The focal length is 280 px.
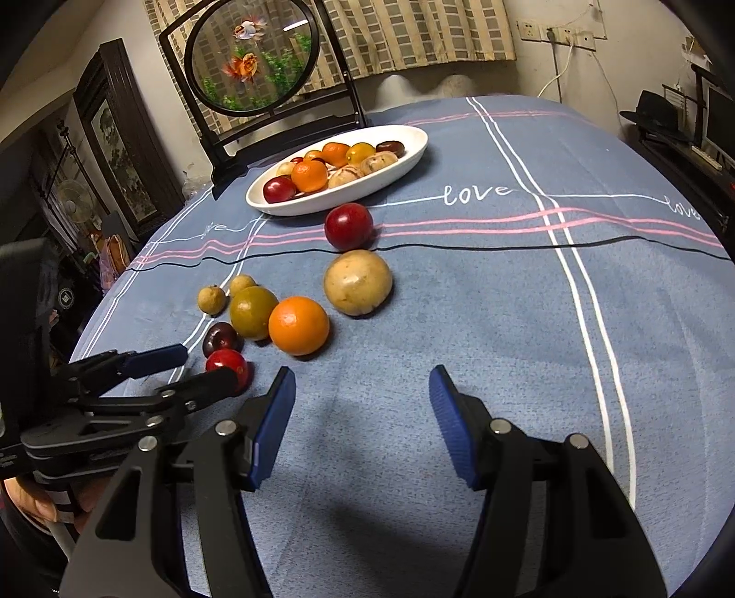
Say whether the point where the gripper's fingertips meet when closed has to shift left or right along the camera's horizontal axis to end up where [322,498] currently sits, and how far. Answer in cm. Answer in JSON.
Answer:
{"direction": "left", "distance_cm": 2.1}

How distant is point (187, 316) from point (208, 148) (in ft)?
1.532

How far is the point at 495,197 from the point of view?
21.6 cm

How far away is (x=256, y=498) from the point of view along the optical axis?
11.7cm

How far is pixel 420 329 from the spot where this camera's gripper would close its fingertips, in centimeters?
5.3

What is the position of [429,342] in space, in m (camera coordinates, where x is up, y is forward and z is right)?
(-0.024, 0.157, 0.037)

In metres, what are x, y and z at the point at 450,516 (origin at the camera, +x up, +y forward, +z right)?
(-0.094, 0.092, 0.038)

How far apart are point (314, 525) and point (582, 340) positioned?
0.563 feet

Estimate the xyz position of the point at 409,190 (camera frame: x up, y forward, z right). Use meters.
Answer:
(0.114, 0.274, 0.048)

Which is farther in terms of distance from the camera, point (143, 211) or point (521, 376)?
point (143, 211)

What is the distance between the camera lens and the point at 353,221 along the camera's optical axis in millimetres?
219

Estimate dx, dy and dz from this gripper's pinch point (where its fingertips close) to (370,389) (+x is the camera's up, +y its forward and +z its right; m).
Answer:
(-0.012, 0.019, 0.002)

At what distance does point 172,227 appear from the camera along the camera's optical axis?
1.560 ft

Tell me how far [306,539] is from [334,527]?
0.67 inches

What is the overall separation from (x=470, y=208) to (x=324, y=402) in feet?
0.639

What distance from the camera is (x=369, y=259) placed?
18.0cm

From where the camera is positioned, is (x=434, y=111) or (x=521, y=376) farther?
(x=434, y=111)

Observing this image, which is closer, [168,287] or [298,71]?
[168,287]

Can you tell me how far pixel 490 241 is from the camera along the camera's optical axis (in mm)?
194

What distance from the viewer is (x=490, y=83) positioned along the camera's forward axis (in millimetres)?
761

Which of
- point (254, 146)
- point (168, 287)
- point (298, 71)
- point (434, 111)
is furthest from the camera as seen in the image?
point (254, 146)

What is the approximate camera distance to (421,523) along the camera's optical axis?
94mm

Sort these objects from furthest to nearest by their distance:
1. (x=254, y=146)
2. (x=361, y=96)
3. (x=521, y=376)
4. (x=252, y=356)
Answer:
1. (x=361, y=96)
2. (x=254, y=146)
3. (x=252, y=356)
4. (x=521, y=376)

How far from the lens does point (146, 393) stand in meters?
0.194

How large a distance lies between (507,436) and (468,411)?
18 mm

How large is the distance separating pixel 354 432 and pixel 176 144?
1805mm

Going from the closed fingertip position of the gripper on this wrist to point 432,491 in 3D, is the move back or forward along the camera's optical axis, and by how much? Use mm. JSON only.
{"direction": "back", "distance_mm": 27}
